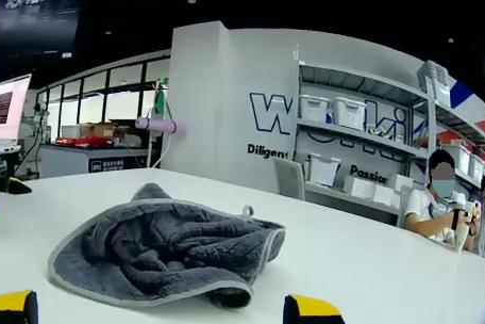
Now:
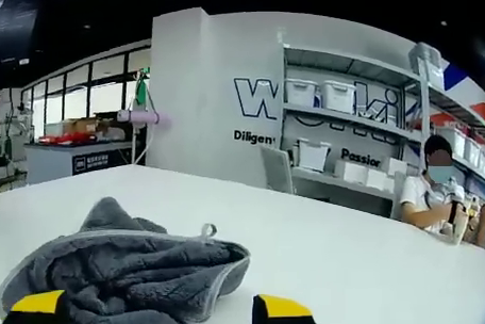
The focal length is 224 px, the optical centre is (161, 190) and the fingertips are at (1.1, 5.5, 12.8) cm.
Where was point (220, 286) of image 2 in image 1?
[271, 244]
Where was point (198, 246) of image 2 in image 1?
[242, 222]
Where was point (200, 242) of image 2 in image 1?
[242, 219]
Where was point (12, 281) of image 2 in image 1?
[65, 248]
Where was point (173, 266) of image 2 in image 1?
[224, 236]
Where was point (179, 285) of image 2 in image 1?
[238, 242]
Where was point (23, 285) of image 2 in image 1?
[77, 251]
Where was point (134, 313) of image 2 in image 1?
[198, 269]
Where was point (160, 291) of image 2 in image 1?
[221, 248]
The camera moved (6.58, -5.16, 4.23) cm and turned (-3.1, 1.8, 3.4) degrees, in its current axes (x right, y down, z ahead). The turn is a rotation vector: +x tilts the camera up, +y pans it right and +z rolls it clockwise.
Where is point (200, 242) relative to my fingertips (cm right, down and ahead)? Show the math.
In image 1: (242, 219)
Lens distortion: small
With the camera's turn undone = (242, 219) rotated by (3.1, -1.8, -3.4) degrees = (235, 202)
Disparity in y = 202 - 242 = -40 px
Pixels from centre = 202 - 190 = 12 px
Depth = (focal length * move down - pixels from centre * move ahead) / disparity = (224 * (-5.16) - 12 * 4.23) / (-40) = (-1155.84 - 50.76) / (-40) = -1206.6 / (-40) = 30.2 cm
Right of the camera ≈ 5.4 cm
Down from the camera ≈ 7.3 cm
From the fingertips = (right, down, depth) - fingertips = (5.4, 7.3, 30.2) - (1.1, 5.5, 12.8) = (4.3, 1.8, 17.4) cm
Between the fingers? no
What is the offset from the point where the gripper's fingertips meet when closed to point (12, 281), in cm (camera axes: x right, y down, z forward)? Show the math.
In image 1: (65, 248)
Lens distortion: too large to triangulate
Depth ≈ 23.1 cm
Right of the camera ≈ -19.9 cm
Down from the camera ≈ 12.2 cm
From the fingertips = (right, down, depth) - fingertips = (-19.9, 12.2, 23.1) - (1.1, 5.5, 12.8) = (-21.0, 6.7, 10.3) cm
Between the fingers? no
